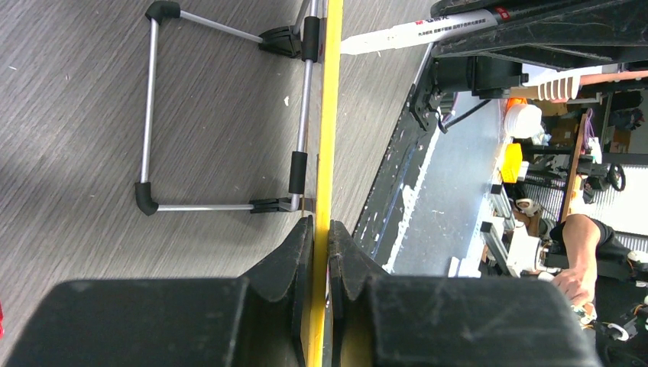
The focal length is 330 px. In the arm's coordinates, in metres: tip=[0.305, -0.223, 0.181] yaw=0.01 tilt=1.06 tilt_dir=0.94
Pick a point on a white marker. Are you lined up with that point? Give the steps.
White marker: pixel (422, 32)
Going straight down, the gripper lands at: (168, 193)
Error right in the picture ≈ 0.037 m
Error up in the picture ≈ 0.087 m
Picture right, in the arm's axes = (cos(yaw), sin(yaw)) = (cos(0.01), sin(0.01)) = (1.000, 0.010)
Picture up, in the arm's axes = (-sin(yaw), cos(yaw)) = (-0.010, 1.000)
Move = error right * picture right + error up * picture up = 0.037 * (1.000, 0.010) + 0.087 * (-0.010, 1.000) = (0.036, 0.087) m
Target = tip + move = (0.305, -0.223) + (0.036, 0.087) = (0.341, -0.136) m
Distance to move = sqrt(0.036^2 + 0.087^2) = 0.094 m
Lined up (within 0.02 m)? 0.094 >= 0.02, so no
